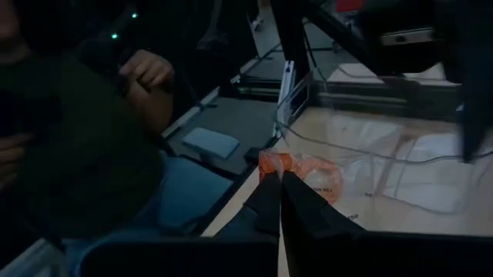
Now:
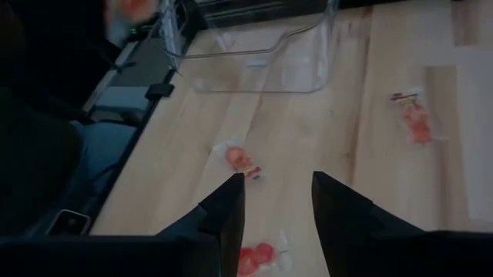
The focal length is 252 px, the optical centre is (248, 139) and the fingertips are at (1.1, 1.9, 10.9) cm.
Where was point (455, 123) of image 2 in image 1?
out of view
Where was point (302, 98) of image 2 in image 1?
[431, 215]
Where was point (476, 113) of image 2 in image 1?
out of view
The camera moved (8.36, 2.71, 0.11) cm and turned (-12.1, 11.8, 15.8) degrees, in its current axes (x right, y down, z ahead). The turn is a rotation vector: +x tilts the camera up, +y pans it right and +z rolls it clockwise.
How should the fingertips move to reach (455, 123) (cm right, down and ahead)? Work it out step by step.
In image 1: out of view, so can't triangulate
Depth by eye: about 25.0 cm
Right of the camera: about 20.8 cm
Down from the camera: about -1.7 cm
Offset = (right, down, depth) - fingertips = (20.8, -1.7, 25.0) - (1.1, 1.9, 10.9) = (19.7, -3.6, 14.1) cm
Between the fingers? no
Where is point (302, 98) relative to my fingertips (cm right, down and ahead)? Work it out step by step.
In image 1: (431, 215)
Lens distortion: small
With the camera's turn undone = (431, 215) rotated by (12.1, -11.8, -15.8) degrees = (364, 116)
Parallax in x = 364 - 302 = 62 px
Pixels from centre = 364 - 248 = 116 px
Depth = (focal length * move right - pixels from centre * move ahead) / parallax = (252 * 8.36 - 116 * 0.11) / 62 = (2106.72 - 12.76) / 62 = 2093.96 / 62 = 33.8 cm
Right of the camera = (x - centre x) * depth / focal length = (302 - 248) * 33.8 / 252 = 7.2 cm
Down from the camera = (y - centre y) * depth / focal length = (98 - 139) * 33.8 / 252 = -5.5 cm
Offset = (right, down, depth) - fingertips = (7.2, -5.5, 33.8) - (1.1, 1.9, 10.9) = (6.1, -7.4, 22.9) cm
Between the fingers? no
